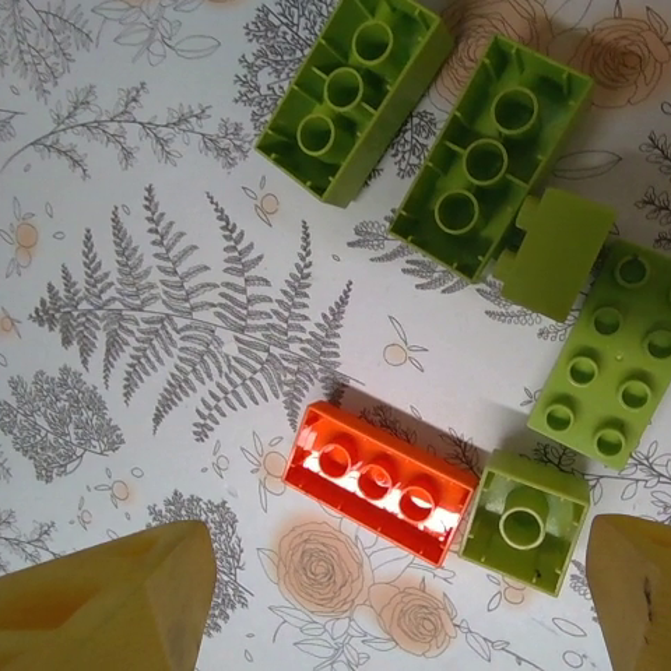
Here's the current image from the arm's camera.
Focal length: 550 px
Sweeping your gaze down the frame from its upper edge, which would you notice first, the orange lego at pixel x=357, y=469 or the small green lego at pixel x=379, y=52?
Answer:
The small green lego.
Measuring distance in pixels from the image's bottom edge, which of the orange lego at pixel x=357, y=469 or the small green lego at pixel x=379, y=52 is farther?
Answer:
The small green lego.
